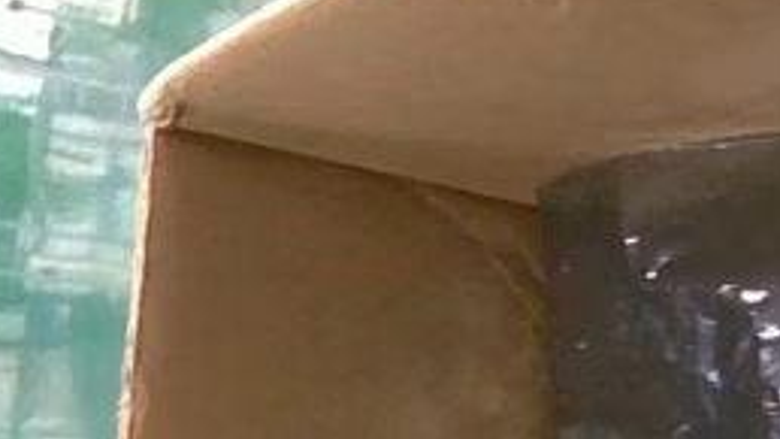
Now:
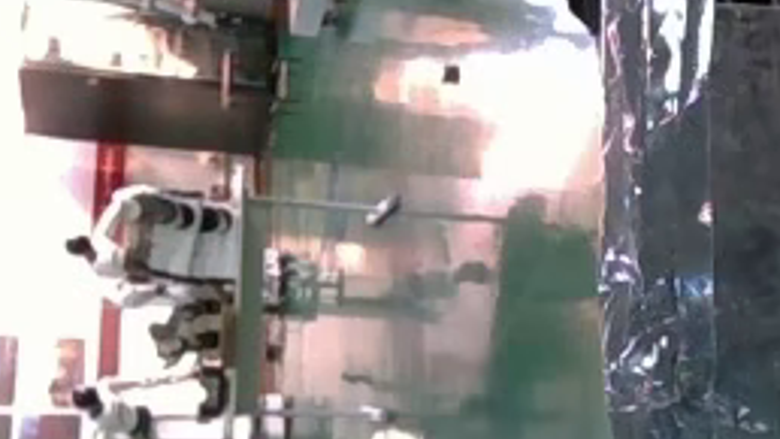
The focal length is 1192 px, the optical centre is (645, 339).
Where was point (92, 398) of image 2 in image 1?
out of view
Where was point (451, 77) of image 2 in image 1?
out of view
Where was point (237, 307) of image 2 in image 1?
out of view
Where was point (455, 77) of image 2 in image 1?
out of view
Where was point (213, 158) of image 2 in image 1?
out of view
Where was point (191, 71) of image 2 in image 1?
out of view
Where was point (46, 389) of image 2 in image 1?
out of view
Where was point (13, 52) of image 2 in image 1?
out of view
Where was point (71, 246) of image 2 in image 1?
out of view
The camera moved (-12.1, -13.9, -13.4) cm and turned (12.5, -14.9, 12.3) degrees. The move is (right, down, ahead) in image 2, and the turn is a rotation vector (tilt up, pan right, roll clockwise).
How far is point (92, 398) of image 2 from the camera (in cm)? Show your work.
Same point in image 1: out of view, so can't triangulate
Estimated depth ≈ 636.8 cm
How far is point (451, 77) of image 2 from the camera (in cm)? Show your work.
Same point in image 1: out of view, so can't triangulate
Estimated depth ≈ 455.1 cm
